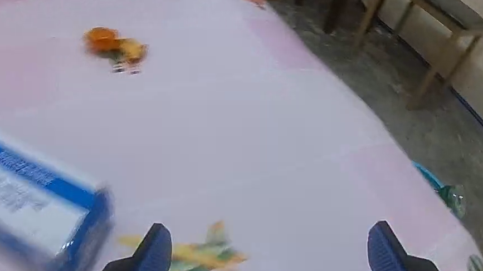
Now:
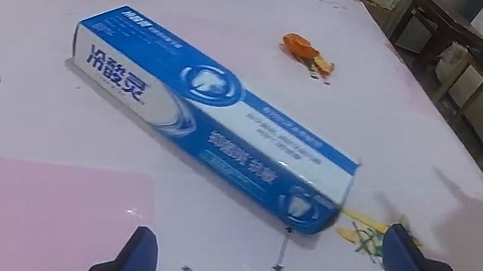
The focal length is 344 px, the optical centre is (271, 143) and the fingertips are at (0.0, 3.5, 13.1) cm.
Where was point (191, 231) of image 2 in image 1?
out of view
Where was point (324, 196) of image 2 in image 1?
[39, 249]
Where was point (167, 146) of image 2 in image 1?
out of view
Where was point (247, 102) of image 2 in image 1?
out of view
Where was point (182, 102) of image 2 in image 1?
out of view
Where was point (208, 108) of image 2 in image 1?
out of view
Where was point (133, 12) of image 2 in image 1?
out of view
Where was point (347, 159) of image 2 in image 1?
[81, 191]
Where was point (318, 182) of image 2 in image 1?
[38, 233]
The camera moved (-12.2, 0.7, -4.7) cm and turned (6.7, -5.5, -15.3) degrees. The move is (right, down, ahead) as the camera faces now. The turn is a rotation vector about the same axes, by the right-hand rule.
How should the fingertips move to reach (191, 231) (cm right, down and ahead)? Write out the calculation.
Match in image 1: out of view, so can't triangulate
Depth by eye ~ 16.3 cm
Right of the camera ~ -3.9 cm
Down from the camera ~ 4.4 cm
From the fingertips = (right, down, depth) - fingertips = (-3.9, 4.4, 16.3) - (0.0, 3.5, 13.1) = (-3.9, 0.9, 3.2) cm
Between the fingers? no
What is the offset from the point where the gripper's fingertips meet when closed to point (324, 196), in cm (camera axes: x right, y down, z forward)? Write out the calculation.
Match in image 1: (39, 249)
Lens distortion: too large to triangulate
Depth by eye ~ 16.7 cm
Right of the camera = (x - centre x) * depth / focal length = (324 - 271) * 16.7 / 344 = 2.6 cm
Down from the camera = (y - centre y) * depth / focal length = (196 - 143) * 16.7 / 344 = 2.6 cm
From the fingertips = (right, down, depth) - fingertips = (2.6, 2.6, 16.7) - (0.0, 3.5, 13.1) = (2.6, -0.9, 3.6) cm
Between the fingers? no
